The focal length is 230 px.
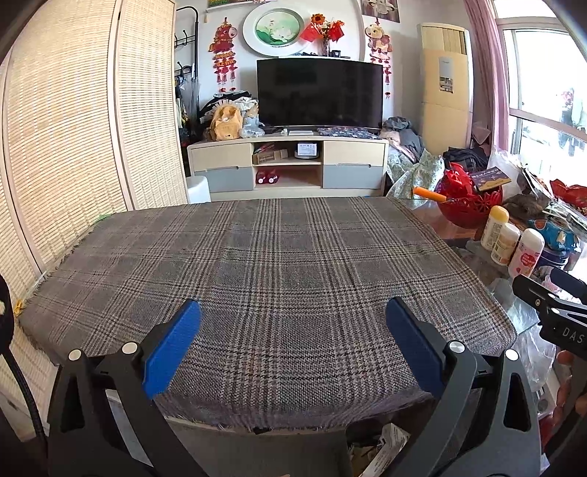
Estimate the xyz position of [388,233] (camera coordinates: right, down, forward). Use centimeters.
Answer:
(20.7, -1.1, 46.3)

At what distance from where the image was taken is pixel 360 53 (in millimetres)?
1494

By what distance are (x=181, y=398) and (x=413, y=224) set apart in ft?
1.831

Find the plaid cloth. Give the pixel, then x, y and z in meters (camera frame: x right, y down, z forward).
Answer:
[265,279], at (-0.044, 0.064, 0.350)

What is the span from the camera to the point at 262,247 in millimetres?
426

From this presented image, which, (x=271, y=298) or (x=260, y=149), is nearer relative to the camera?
(x=271, y=298)

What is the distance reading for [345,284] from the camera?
1.099ft

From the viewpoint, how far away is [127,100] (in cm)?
59.5

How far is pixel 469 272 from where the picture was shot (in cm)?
32.3

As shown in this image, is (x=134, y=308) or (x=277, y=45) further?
(x=277, y=45)

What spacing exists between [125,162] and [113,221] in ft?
0.906

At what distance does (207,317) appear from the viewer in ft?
0.921

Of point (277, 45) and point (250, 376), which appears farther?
point (277, 45)

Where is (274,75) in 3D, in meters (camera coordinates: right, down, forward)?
(-0.155, -1.330, 1.508)

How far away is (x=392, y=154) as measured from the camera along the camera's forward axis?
1.590m

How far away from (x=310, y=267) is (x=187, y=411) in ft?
0.955

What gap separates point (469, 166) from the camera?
1252 mm

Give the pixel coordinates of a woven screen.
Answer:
(73, 128)

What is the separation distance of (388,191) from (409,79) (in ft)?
4.059
